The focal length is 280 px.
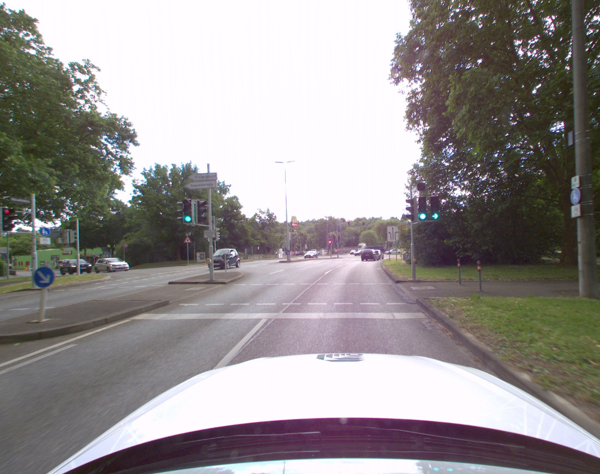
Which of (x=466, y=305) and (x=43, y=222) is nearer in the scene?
(x=466, y=305)

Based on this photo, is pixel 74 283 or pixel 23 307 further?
pixel 74 283

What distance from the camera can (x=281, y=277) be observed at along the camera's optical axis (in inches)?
567

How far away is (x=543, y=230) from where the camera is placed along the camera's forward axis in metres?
15.0

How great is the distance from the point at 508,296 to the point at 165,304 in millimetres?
9255

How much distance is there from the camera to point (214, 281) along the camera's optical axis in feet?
40.7

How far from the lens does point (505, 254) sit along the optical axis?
17716 millimetres

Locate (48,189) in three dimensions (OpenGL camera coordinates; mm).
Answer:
(-14777, 2777, -19180)

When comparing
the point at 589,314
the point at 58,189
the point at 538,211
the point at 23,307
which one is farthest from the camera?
the point at 58,189

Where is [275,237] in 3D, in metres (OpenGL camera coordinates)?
(-4.53, -0.11, -58.93)

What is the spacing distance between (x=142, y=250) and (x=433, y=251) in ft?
152

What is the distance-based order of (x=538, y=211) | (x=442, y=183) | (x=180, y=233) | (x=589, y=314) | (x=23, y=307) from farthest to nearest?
(x=180, y=233)
(x=538, y=211)
(x=442, y=183)
(x=23, y=307)
(x=589, y=314)

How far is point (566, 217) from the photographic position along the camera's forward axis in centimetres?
1361

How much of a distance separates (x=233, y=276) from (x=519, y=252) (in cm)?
1652

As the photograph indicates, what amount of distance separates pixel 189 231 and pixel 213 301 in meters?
37.4

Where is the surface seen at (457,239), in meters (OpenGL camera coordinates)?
(9.82, -0.17, -16.51)

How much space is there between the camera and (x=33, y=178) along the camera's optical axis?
18.6 meters

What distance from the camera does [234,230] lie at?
47800mm

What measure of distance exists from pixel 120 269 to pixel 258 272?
62.3 feet

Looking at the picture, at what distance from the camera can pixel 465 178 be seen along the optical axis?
17741mm

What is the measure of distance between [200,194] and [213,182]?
33362mm

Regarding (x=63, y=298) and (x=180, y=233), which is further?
(x=180, y=233)

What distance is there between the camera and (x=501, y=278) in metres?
11.0
